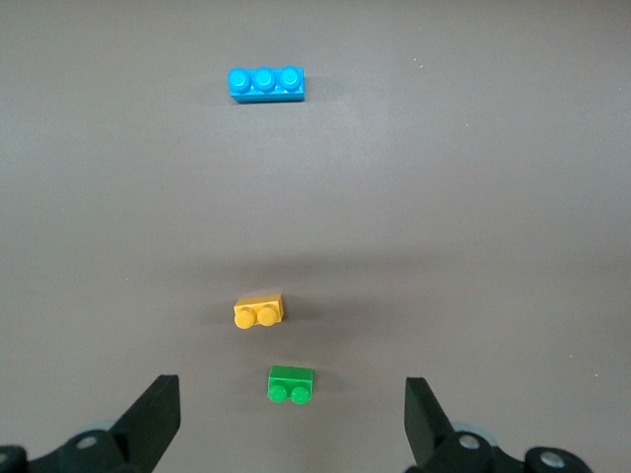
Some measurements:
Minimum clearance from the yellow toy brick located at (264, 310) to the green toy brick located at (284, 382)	8 centimeters
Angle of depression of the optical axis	81 degrees
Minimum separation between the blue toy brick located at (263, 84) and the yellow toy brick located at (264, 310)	26 centimeters
